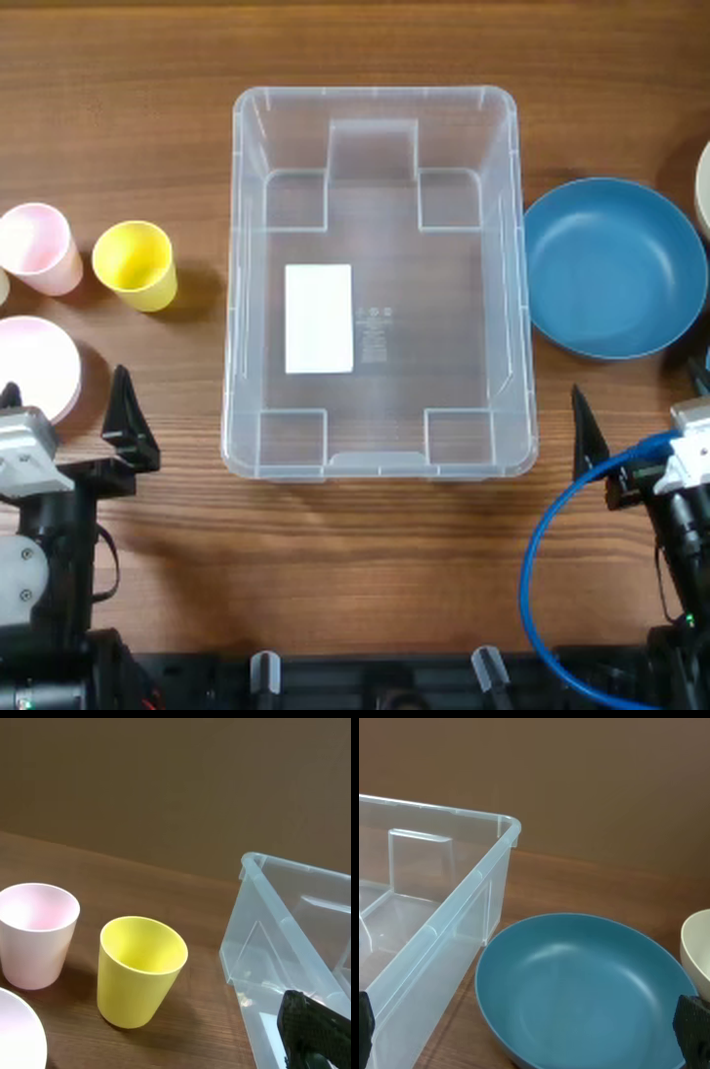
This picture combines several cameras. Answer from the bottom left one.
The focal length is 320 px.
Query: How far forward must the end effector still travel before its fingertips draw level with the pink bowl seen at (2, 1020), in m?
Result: 0.102 m.
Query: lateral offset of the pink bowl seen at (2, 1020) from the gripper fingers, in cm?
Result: 9.6 cm left.
